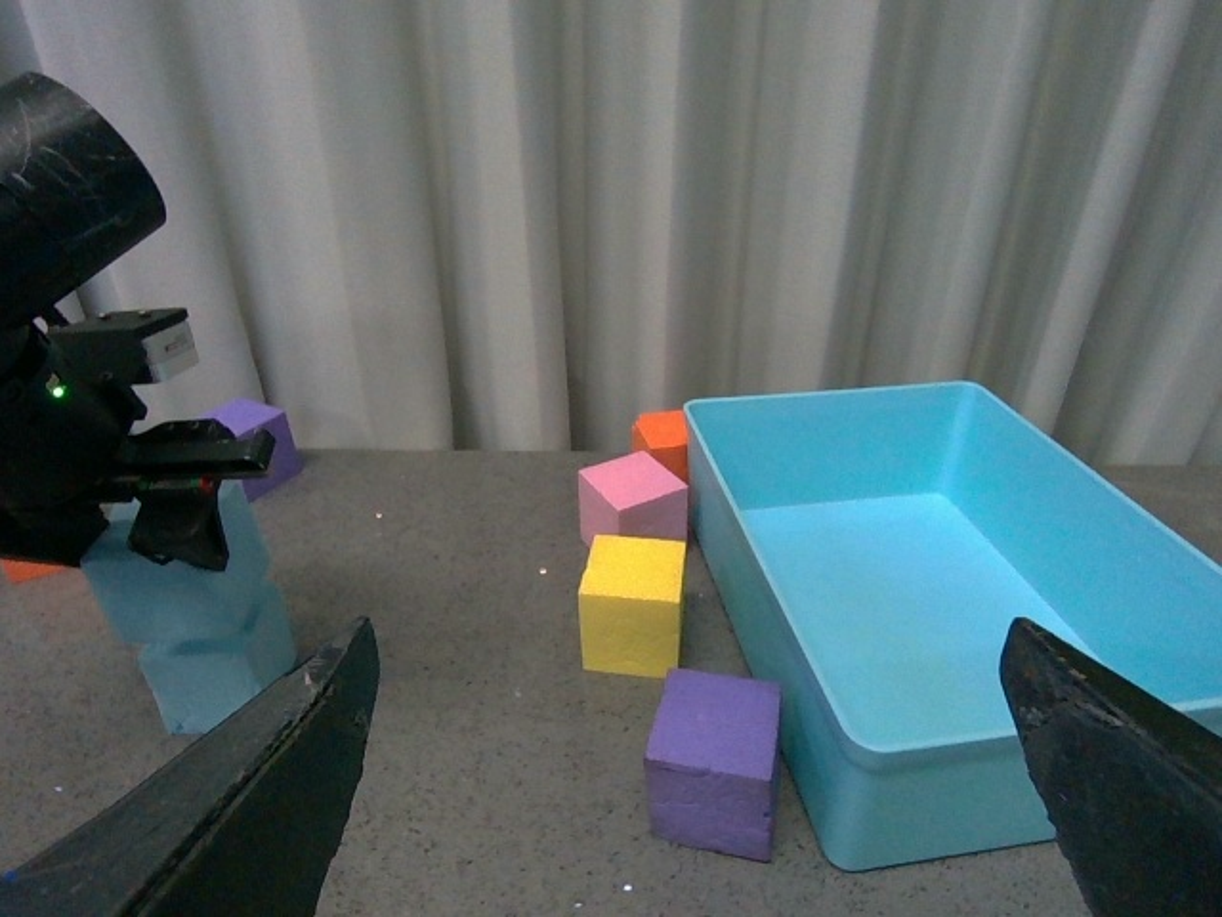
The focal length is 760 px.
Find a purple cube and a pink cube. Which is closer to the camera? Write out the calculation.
Purple cube: pixel (711, 755), depth ≈ 34.0 cm
Pink cube: pixel (631, 495), depth ≈ 52.4 cm
Compare the depths: 34.0 < 52.4
Closer to the camera: purple cube
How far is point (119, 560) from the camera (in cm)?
35.4
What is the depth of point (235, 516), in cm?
39.4
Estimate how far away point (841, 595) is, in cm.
52.6
